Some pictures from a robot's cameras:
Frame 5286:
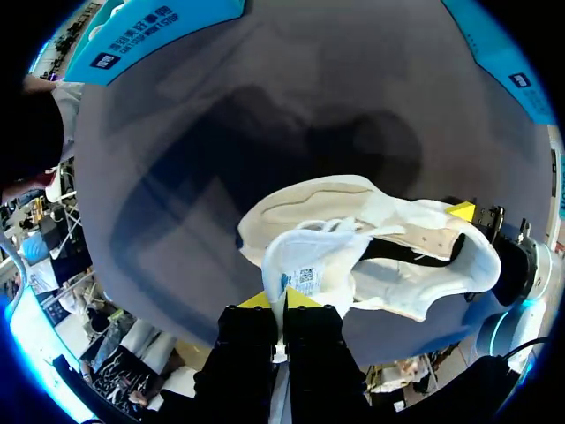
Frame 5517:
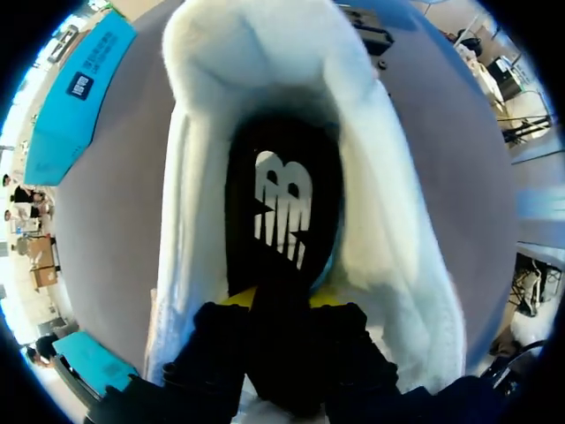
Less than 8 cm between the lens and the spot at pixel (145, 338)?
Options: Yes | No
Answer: No
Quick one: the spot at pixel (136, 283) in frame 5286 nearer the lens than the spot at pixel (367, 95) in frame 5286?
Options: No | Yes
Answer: No
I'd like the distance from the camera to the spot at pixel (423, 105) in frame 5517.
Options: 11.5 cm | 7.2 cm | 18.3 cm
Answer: 11.5 cm
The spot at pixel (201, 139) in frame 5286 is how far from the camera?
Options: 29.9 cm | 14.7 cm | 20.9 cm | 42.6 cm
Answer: 20.9 cm
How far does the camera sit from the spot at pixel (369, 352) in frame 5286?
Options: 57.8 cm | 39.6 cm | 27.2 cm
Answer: 27.2 cm
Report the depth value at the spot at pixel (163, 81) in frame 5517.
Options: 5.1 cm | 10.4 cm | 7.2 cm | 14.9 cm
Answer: 14.9 cm
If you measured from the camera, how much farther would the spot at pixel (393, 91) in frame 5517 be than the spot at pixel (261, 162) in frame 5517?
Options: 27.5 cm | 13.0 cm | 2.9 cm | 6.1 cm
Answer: 2.9 cm
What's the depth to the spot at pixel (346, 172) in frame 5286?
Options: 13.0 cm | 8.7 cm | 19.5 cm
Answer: 19.5 cm
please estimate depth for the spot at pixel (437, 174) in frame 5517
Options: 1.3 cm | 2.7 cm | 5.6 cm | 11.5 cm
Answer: 11.5 cm
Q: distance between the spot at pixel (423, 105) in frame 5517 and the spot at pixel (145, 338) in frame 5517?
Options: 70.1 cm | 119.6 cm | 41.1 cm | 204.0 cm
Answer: 41.1 cm
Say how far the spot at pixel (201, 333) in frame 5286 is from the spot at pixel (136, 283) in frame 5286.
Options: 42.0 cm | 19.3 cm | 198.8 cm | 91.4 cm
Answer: 19.3 cm
